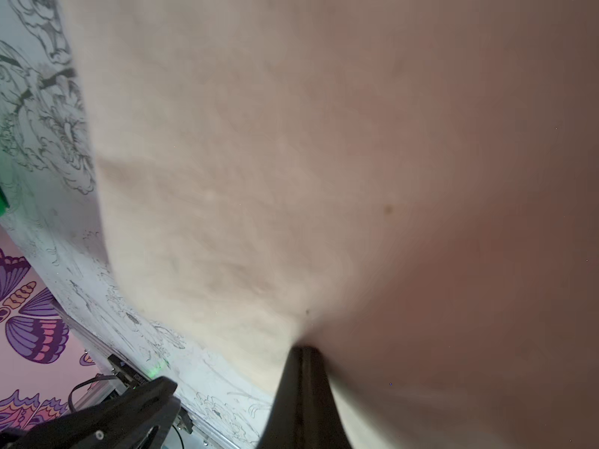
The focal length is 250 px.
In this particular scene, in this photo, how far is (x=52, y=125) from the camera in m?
0.166

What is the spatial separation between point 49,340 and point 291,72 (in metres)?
0.838

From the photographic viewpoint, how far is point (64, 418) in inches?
5.77

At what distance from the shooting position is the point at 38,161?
20.8cm

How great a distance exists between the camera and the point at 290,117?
5.3cm

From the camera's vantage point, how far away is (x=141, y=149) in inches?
2.73

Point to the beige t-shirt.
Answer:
(301,155)

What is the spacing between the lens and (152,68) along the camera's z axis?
59 mm

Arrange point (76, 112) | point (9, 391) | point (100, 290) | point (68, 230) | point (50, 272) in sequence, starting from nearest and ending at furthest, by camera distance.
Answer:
1. point (76, 112)
2. point (68, 230)
3. point (100, 290)
4. point (50, 272)
5. point (9, 391)

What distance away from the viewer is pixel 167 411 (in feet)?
0.536

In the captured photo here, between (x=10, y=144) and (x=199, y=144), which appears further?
(x=10, y=144)

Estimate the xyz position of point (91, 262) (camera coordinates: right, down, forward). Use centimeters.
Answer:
(-21.9, 3.7, 27.1)

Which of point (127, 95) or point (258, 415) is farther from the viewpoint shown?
point (258, 415)

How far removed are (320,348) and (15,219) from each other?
470 millimetres

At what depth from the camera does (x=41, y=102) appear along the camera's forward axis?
160 mm

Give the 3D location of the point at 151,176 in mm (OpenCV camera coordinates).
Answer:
(-42, -13, 72)

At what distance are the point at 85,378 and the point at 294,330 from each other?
884 millimetres
